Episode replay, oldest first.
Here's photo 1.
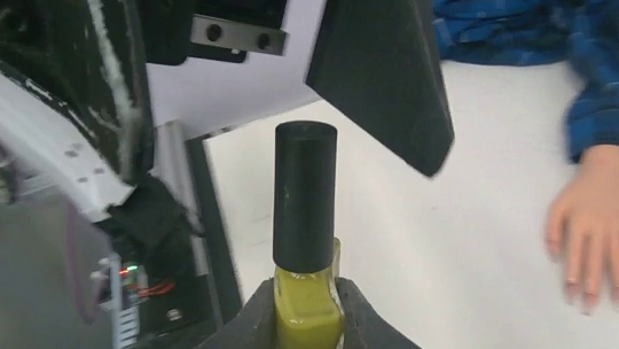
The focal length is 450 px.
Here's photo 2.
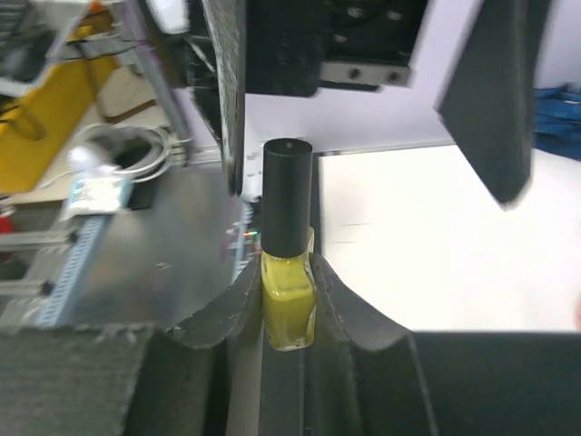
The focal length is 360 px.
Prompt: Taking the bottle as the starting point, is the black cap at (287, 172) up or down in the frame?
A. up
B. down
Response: A

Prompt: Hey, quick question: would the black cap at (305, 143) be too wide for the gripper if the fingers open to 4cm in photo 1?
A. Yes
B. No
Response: B

